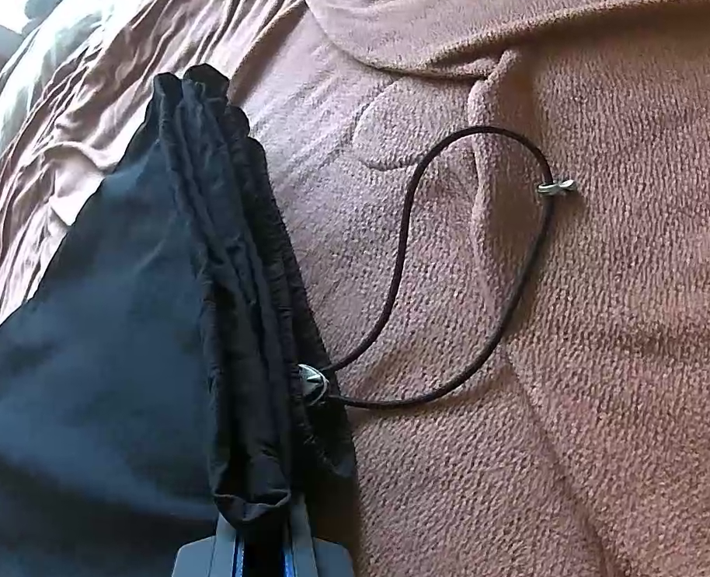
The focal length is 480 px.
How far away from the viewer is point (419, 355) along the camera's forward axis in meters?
0.139

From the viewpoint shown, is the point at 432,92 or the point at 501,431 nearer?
the point at 501,431

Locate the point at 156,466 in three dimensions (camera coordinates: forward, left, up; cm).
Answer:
(14.6, 6.5, -5.8)

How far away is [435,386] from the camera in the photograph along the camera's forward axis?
132 mm

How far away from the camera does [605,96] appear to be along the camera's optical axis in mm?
127

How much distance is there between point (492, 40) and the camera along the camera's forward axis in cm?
15.7

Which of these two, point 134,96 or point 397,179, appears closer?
point 397,179

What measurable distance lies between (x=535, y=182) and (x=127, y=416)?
0.159m

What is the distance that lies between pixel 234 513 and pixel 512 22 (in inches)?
7.10

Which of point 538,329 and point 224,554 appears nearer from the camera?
point 224,554

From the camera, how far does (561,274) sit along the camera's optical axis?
12.1cm

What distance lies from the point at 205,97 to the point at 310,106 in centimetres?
4.8

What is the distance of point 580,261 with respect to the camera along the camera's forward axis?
0.388 ft

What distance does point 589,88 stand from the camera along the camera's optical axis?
131 millimetres

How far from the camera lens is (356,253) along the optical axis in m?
0.169

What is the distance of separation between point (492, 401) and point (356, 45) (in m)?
0.171

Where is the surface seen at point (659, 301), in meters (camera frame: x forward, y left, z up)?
(0.101, -0.073, 0.001)

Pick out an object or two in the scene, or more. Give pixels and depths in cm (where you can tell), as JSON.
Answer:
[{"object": "pants", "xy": [81, 356]}, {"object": "blanket", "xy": [617, 364], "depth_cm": 10.3}, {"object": "drawstring", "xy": [431, 263], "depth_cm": 14.8}]
